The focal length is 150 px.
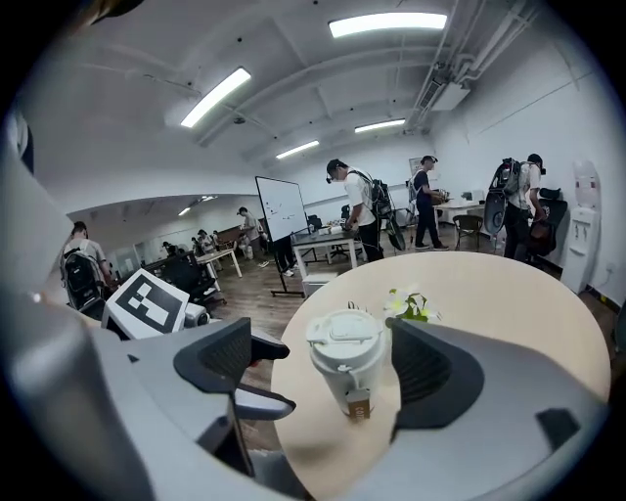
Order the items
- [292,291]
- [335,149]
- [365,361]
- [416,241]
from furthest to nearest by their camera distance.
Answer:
[335,149]
[416,241]
[292,291]
[365,361]

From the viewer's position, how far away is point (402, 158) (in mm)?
3711

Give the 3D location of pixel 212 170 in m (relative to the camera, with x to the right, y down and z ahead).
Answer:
(-2.501, -1.857, 2.917)

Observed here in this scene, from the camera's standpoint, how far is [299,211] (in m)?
2.587

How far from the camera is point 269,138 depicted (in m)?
3.291

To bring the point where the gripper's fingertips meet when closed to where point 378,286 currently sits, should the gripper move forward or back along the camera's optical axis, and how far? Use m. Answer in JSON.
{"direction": "forward", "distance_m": 0.444}

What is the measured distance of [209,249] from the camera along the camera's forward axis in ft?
11.964

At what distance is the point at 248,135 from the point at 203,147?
1.134m

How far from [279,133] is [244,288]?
3.774m

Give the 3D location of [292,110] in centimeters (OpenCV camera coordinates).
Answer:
(-49.9, -293.6, 247.0)

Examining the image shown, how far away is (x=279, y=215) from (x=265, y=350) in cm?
204.9

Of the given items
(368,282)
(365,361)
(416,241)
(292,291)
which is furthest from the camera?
(416,241)

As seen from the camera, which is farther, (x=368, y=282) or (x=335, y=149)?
(x=335, y=149)

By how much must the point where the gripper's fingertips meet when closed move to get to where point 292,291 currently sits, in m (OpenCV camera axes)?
(-0.347, 0.607, 2.071)

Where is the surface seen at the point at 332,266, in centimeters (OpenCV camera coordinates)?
(29.7, 36.0, 276.7)

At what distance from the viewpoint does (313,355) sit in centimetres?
13.9

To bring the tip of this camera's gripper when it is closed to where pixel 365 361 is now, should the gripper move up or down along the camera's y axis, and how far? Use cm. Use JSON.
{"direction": "down", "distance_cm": 5.9}

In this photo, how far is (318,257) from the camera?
10.736 feet

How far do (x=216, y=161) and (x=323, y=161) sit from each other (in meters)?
3.052

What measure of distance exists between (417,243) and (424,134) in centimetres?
369.2

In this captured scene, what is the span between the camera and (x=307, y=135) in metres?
3.491

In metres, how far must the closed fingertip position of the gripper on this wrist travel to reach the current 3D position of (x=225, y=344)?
0.063

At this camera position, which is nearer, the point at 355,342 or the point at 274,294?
the point at 355,342

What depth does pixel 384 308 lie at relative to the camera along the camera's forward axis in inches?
10.58

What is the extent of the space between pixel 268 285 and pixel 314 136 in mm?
3991

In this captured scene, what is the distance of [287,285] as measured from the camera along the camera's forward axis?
241.1 centimetres

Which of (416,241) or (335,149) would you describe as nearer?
(416,241)
